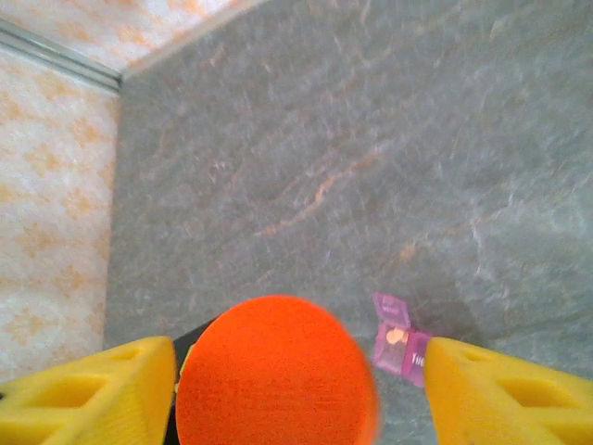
Input: To separate the small orange pill at <397, 338> from the cap at <276, 371> by inserting the gripper between them, on which side of the small orange pill at <397, 338> does it enter in the image, left or right?
Output: left
Input: Sweeping your gaze from the left side of the picture, which of the small orange pill at <397, 338> or the cap at <276, 371> would you notice later?
Output: the small orange pill
Input: Suppose a leash fixed at the camera lets a toy go as far as the small orange pill at <397, 338> at most. Could the toy get to the cap at <276, 371>?
Output: yes
